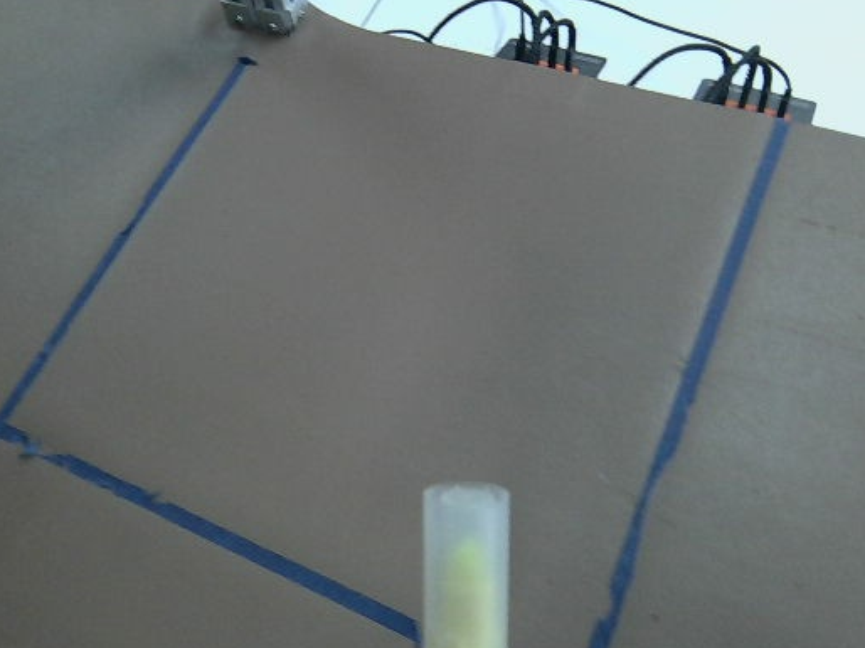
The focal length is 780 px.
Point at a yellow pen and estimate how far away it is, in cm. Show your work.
Position in the image: (466, 515)
Edge pixels: (423, 623), (507, 624)
Span in the image = sqrt((507 - 423)^2 + (624 - 623)^2) = 84 px
True span: about 1.6 cm
Depth = focal length * true span / span in the image = 780 * 1.6 / 84 = 14.9 cm
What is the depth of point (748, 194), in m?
0.502
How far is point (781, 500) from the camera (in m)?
0.413
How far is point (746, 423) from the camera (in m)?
0.435
